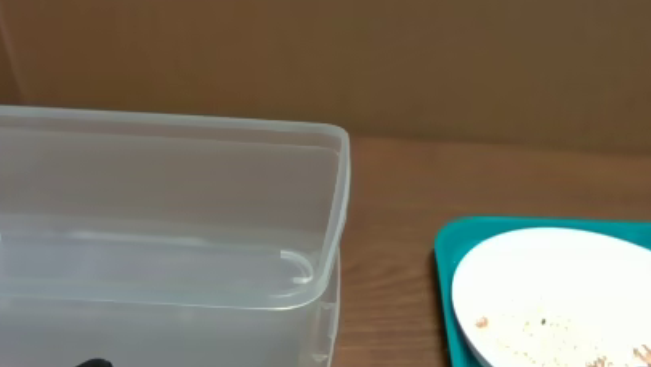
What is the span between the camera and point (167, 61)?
1.972ft

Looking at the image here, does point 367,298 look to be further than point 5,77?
No

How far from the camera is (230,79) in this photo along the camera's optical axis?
601 millimetres

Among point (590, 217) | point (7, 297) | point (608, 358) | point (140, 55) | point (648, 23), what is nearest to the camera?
point (7, 297)

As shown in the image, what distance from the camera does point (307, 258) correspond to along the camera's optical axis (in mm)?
399

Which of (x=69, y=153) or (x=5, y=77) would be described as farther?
(x=5, y=77)

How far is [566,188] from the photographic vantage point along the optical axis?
505 mm

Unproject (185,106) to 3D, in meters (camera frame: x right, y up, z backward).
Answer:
(-0.160, 0.088, -0.624)

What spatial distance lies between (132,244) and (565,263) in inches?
13.10

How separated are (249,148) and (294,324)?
0.168 m

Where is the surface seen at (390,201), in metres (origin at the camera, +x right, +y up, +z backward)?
(0.061, -0.017, -0.482)

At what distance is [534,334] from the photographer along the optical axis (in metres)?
0.319

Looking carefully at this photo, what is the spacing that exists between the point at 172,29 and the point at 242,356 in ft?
1.388

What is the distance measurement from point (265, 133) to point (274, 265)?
99 mm

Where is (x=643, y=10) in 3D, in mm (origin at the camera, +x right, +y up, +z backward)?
(328, 179, -514)

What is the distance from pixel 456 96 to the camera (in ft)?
1.897

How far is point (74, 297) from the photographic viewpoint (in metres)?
0.231

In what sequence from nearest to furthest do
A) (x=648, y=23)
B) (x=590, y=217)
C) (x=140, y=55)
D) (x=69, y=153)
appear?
(x=69, y=153)
(x=590, y=217)
(x=648, y=23)
(x=140, y=55)

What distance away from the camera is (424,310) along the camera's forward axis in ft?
1.151

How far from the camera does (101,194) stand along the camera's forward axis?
417 mm

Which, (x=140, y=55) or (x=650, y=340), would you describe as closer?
(x=650, y=340)

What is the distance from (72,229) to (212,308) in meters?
0.265

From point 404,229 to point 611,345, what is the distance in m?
0.182
